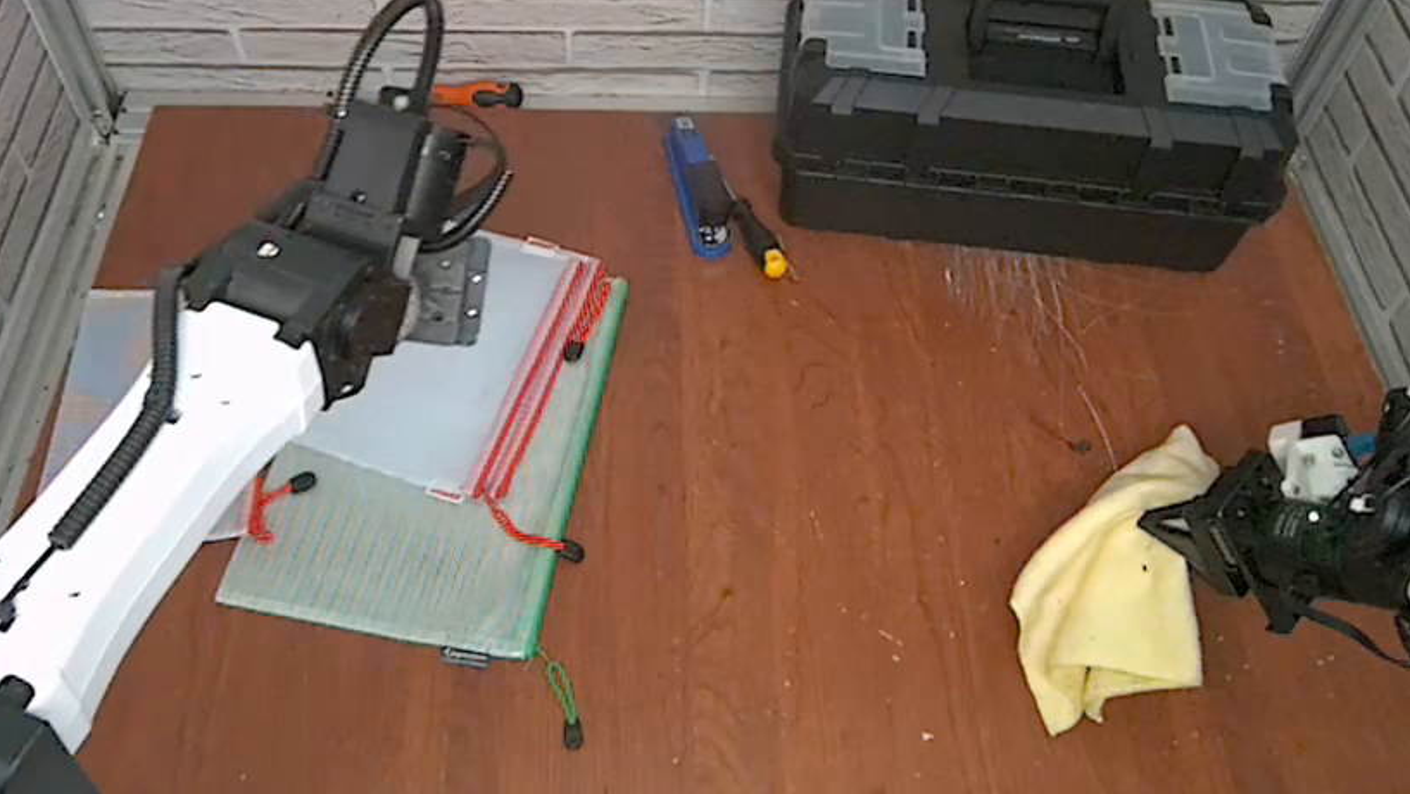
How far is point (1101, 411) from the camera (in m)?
1.022
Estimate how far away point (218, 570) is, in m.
0.924
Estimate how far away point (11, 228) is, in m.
1.114
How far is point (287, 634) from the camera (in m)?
0.900
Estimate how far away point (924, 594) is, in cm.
91.8
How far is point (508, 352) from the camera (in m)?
1.044
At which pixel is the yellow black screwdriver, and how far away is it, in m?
(772, 258), 1.087 m
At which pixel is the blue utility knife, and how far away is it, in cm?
(710, 204), 108.6 cm
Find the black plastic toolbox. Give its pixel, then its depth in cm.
(932, 106), 100.0 cm
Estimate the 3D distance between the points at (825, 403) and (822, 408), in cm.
0.5
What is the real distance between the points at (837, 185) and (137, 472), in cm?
67.9
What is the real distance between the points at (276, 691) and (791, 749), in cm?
36.2
